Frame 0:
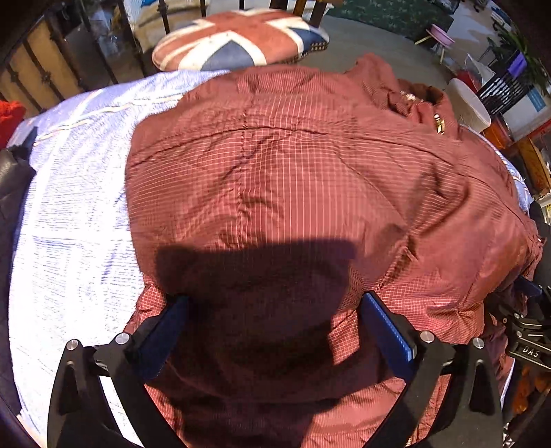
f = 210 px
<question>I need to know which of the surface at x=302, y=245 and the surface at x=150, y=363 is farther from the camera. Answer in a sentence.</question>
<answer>The farther one is the surface at x=302, y=245.</answer>
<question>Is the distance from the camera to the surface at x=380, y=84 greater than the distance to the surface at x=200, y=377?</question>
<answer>yes</answer>
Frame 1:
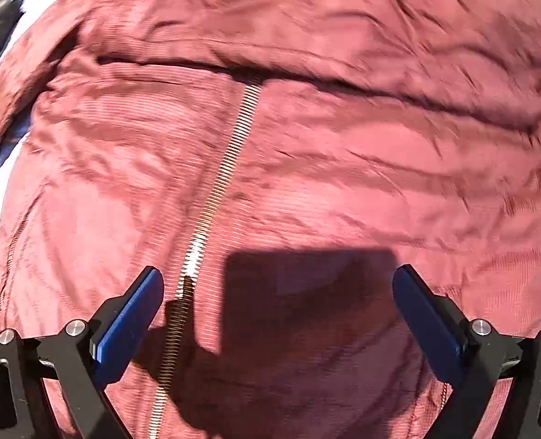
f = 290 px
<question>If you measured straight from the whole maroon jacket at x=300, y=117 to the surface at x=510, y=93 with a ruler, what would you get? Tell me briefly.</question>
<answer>Straight line: 6.7 inches.</answer>
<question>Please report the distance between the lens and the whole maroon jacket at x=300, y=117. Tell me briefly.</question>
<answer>7.0 inches from the camera.</answer>
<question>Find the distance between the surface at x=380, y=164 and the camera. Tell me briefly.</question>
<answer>Around 6.5 inches.</answer>
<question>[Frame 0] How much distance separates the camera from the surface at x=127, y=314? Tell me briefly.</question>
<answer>Maybe 5.1 inches.</answer>
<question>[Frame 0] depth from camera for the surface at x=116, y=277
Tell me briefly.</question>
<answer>5.3 inches, roughly.</answer>
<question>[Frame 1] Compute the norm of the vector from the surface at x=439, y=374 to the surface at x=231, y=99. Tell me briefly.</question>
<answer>~7.9 inches</answer>
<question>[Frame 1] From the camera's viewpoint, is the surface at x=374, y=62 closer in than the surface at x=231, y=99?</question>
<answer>yes</answer>
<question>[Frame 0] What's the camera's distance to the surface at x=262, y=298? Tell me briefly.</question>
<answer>About 4.0 inches from the camera.</answer>
